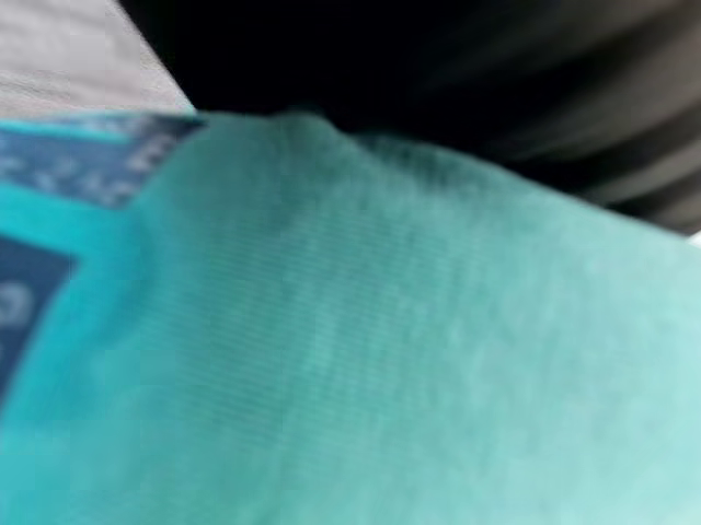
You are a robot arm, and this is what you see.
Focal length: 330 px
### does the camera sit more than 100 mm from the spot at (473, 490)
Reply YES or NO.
NO

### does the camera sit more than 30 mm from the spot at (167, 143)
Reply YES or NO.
YES

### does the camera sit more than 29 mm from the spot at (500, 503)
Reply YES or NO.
YES

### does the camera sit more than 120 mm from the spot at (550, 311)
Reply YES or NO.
NO

